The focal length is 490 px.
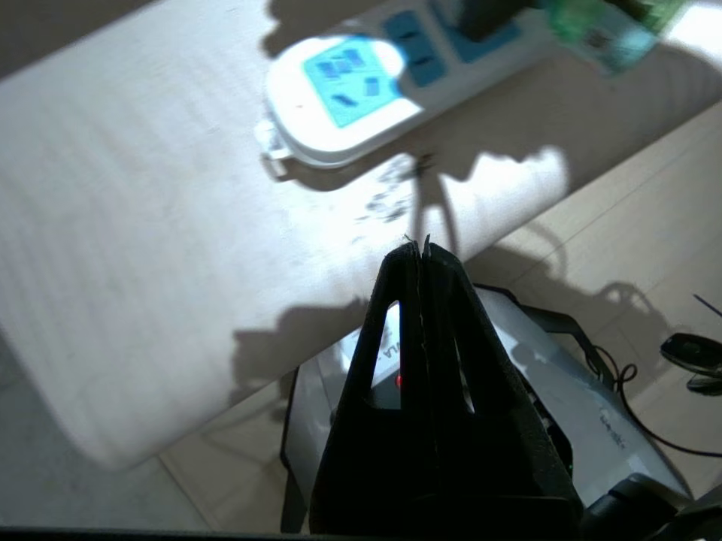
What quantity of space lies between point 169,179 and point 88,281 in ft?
0.22

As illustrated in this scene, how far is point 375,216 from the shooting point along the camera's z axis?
276 mm

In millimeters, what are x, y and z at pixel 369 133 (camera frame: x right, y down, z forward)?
(4, -64, 231)

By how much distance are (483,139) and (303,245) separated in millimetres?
119

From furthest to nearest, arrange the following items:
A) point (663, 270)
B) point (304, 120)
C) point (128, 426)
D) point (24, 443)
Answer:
point (663, 270) > point (24, 443) > point (128, 426) > point (304, 120)

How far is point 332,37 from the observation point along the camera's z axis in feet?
0.76

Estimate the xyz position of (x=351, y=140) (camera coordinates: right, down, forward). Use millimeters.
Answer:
(-5, -61, 230)

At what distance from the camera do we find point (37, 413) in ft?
2.92

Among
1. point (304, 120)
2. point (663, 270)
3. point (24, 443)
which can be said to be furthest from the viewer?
point (663, 270)

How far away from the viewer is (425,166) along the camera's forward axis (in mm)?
278

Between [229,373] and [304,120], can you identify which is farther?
[229,373]

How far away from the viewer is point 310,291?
27.0 centimetres

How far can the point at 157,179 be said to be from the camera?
26.4 centimetres

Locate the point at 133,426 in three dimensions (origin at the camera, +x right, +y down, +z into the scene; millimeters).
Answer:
(-120, 83, 260)

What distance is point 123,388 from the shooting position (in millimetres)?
258

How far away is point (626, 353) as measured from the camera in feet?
3.60

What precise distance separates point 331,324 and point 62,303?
140mm

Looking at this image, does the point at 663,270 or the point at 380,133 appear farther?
the point at 663,270

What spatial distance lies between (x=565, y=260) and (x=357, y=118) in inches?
37.57

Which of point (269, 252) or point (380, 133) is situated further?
point (269, 252)

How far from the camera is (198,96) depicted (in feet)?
0.88

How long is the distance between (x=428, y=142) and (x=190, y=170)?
131 millimetres

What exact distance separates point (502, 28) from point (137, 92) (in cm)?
19.2
